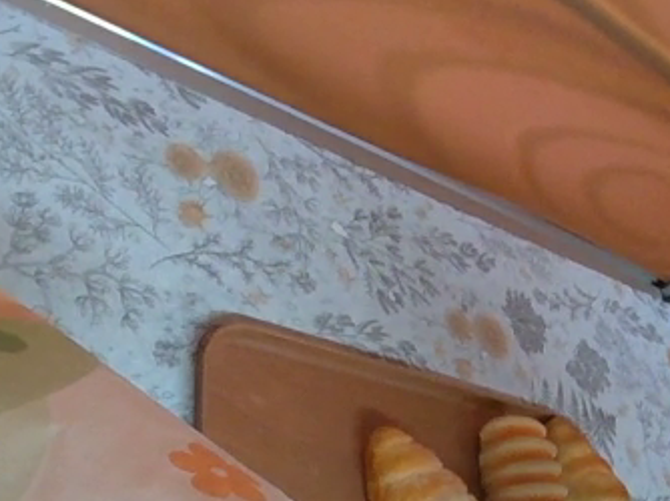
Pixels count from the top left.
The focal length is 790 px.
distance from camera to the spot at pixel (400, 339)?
Approximately 0.579 m.
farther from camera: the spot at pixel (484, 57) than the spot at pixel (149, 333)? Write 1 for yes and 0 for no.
1
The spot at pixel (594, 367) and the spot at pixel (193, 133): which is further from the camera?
The spot at pixel (594, 367) is more distant.
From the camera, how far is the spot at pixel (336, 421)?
Maybe 0.495 m.
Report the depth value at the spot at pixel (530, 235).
0.782 m or so.
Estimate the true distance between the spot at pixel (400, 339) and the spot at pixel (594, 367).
0.259 m or so.
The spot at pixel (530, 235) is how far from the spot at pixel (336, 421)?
Just about 0.365 m.
